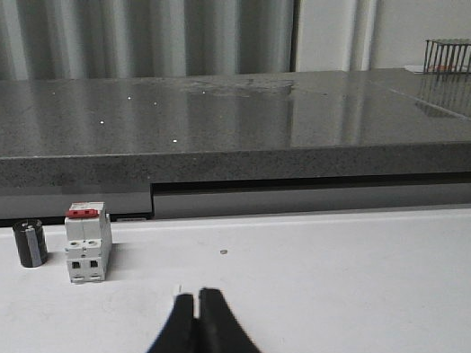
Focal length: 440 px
The span of the small dark cylinder along its longest direction is 52 millimeters.
The distance from the camera to the small dark cylinder is 474 millimeters.
